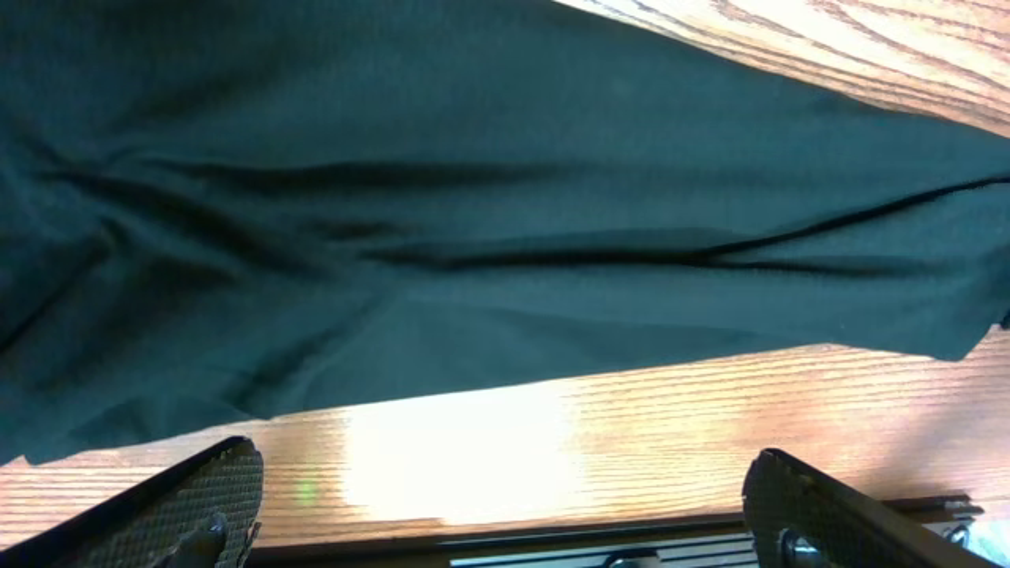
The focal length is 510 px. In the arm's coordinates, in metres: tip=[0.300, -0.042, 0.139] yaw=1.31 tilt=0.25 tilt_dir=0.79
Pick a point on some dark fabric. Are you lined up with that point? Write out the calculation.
Dark fabric: at (359, 202)
Going straight down, the gripper lands at: (430, 175)
Offset right in the image ≈ -0.031 m
Offset up in the image ≈ -0.009 m
Image right, in the arm's axes = (cos(yaw), sin(yaw)) = (cos(1.31), sin(1.31)) = (0.258, 0.966)
Image up, in the arm's axes = (-sin(yaw), cos(yaw)) = (-0.966, 0.258)
Move = offset right × image right + offset up × image up = -0.031 × (0.258, 0.966) + (-0.009) × (-0.966, 0.258) = (0.001, -0.032) m
Goal = tip + move = (0.300, -0.042) + (0.001, -0.032) = (0.301, -0.074) m
Distance to move = √(0.001² + (-0.032)²) = 0.032 m
Lined up (within 0.02 m)? 0.032 ≥ 0.02, so no
